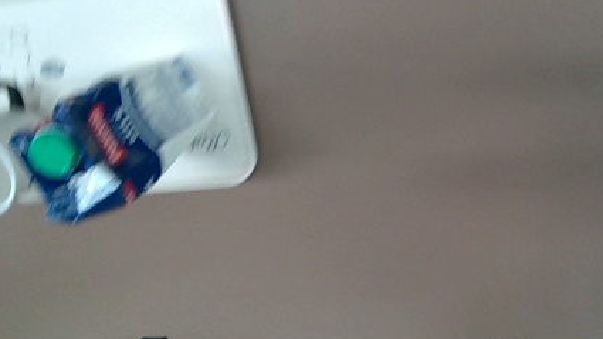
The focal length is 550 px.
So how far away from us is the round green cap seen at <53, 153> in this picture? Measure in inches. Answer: 15.1 in
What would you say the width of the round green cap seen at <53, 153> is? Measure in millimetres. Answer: 34 mm
